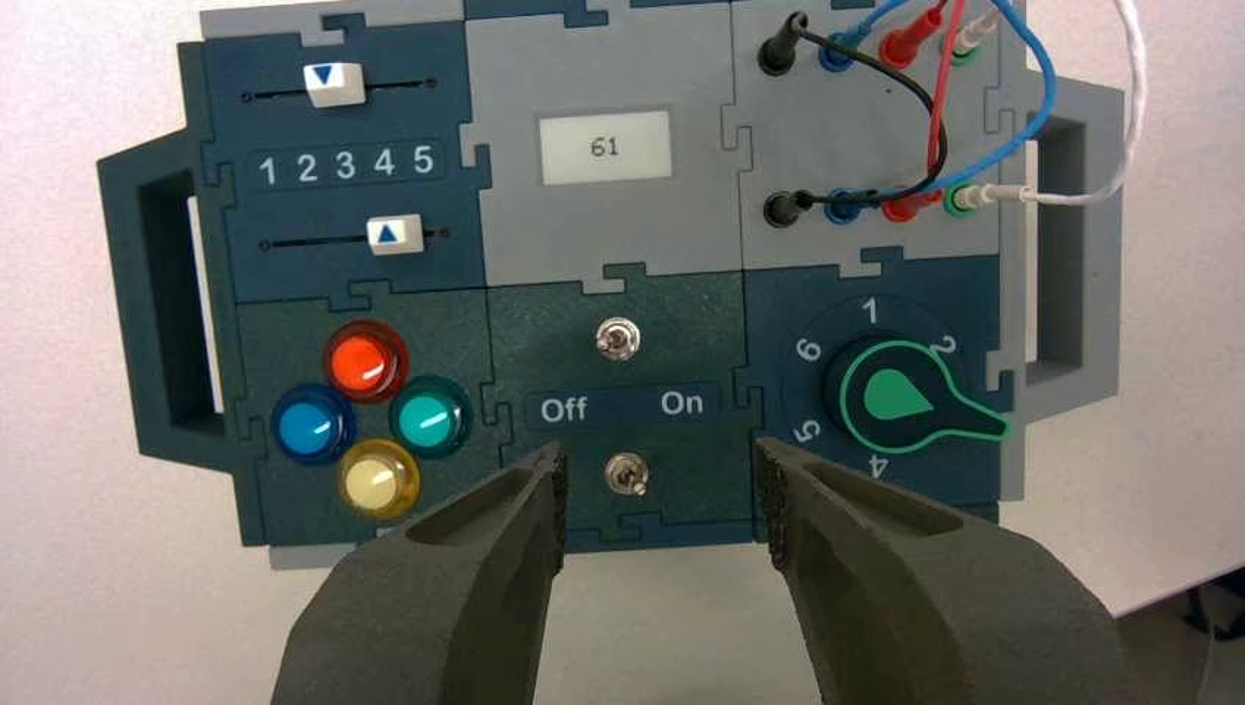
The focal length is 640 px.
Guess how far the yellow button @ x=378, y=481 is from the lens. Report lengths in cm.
Approx. 24.6 cm
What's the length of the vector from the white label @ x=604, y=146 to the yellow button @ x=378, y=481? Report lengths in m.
Approx. 0.156 m
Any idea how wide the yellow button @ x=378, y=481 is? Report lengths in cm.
Approx. 3.0 cm
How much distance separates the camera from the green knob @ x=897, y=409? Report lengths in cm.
Approx. 22.8 cm
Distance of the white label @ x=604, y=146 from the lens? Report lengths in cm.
Approx. 24.1 cm
